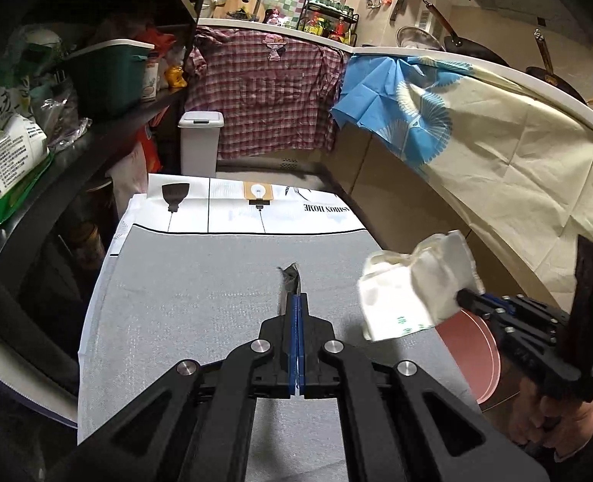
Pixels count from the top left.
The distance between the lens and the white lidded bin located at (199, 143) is 87.4 cm.
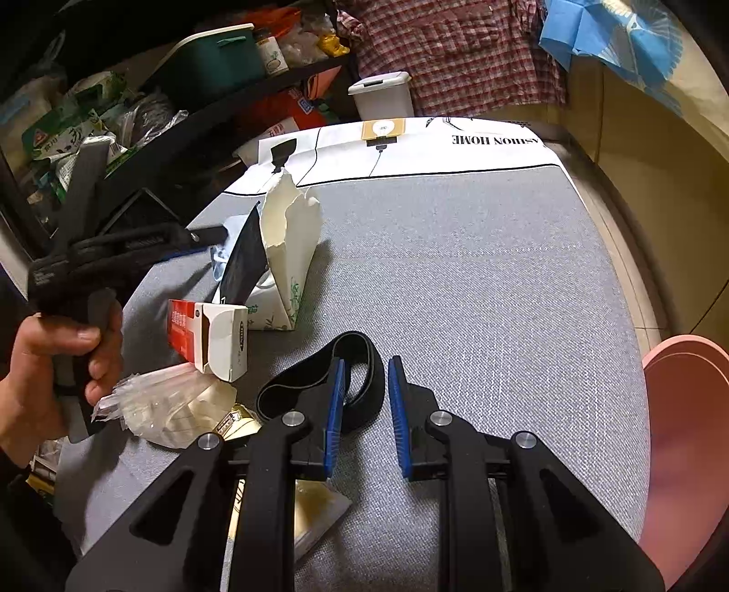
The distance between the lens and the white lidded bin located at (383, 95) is 73.6 cm.
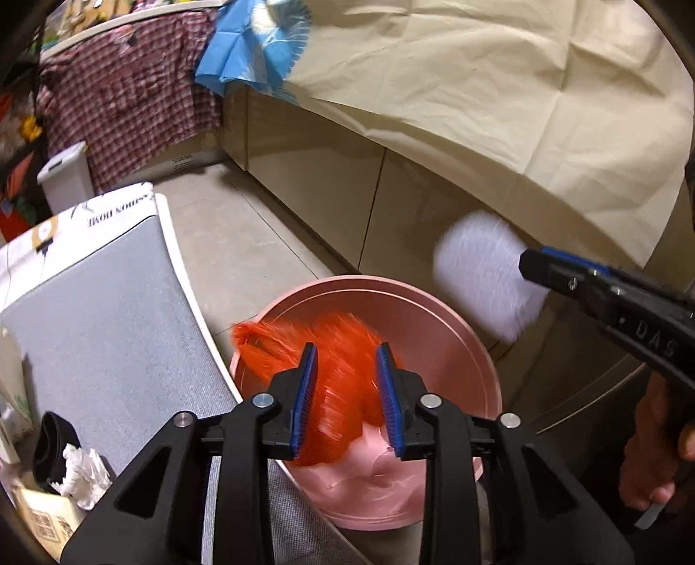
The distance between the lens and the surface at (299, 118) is 50.3 cm.
